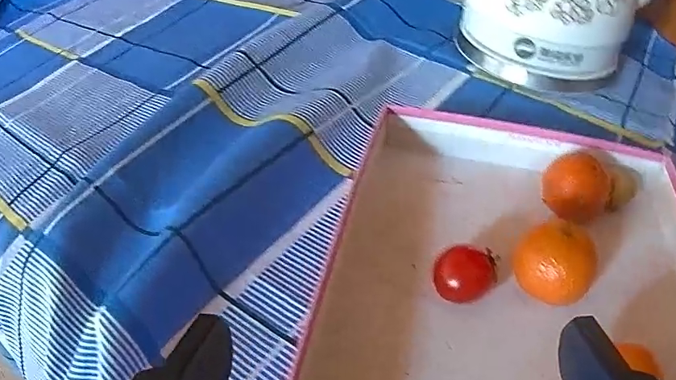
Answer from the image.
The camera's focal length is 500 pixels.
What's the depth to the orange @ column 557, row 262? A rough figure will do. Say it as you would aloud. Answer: twenty-one centimetres
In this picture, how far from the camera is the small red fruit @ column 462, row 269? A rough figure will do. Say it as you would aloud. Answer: twenty-two centimetres
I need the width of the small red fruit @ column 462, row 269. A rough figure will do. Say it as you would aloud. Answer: three centimetres
